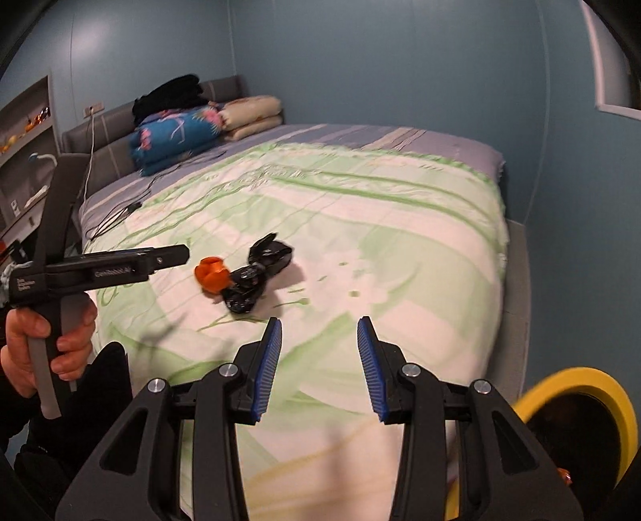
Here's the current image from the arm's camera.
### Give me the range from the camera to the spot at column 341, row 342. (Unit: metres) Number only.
0.223

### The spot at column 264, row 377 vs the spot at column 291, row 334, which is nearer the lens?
spot at column 264, row 377

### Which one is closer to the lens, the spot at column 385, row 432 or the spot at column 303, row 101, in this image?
spot at column 385, row 432

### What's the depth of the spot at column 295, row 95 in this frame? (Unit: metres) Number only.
1.755

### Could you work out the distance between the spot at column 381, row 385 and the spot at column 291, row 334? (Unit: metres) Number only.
0.176

